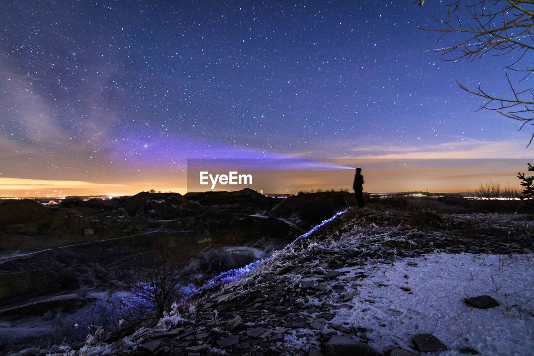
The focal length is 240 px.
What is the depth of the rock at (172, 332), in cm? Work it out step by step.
Opposite edges: (161, 336), (184, 328)
Real size ≈ 31.7 cm
Apparent size = √((184 - 161)² + (336 - 328)²) = 24 px
Distance from the camera = focal length · real size / apparent size = 240 · 31.7 / 24 = 317.0 cm
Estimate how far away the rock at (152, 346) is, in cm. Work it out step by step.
Opposite edges: (144, 348), (160, 340)
Real size ≈ 21.3 cm
Apparent size = √((160 - 144)² + (348 - 340)²) = 18 px
Distance from the camera = focal length · real size / apparent size = 240 · 21.3 / 18 = 284.0 cm
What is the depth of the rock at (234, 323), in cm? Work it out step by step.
Opposite edges: (225, 325), (244, 325)
Real size ≈ 25.3 cm
Apparent size = 244 - 225 = 19 px
Distance from the camera = focal length · real size / apparent size = 240 · 25.3 / 19 = 319.6 cm
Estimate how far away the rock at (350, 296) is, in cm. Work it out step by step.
Opposite edges: (342, 300), (357, 292)
Real size ≈ 28.0 cm
Apparent size = √((357 - 342)² + (300 - 292)²) = 17 px
Distance from the camera = focal length · real size / apparent size = 240 · 28.0 / 17 = 395.3 cm
